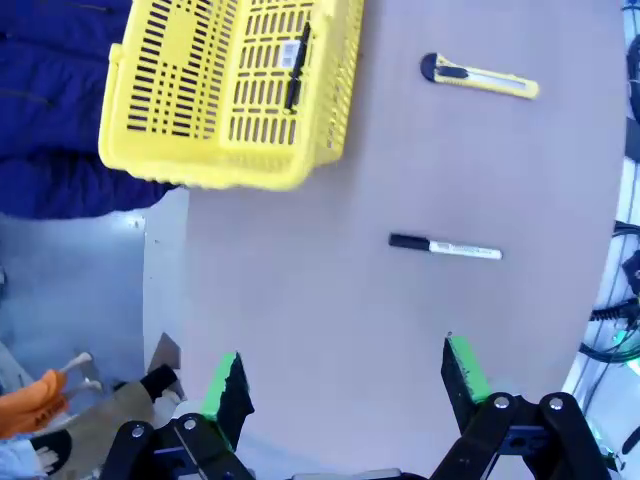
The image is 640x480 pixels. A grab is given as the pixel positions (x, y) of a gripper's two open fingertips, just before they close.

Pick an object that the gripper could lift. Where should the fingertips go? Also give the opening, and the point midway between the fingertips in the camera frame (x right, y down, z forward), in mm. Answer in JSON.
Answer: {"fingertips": [[474, 96], [482, 64]], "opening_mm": 44, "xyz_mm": [190, -192, 371]}

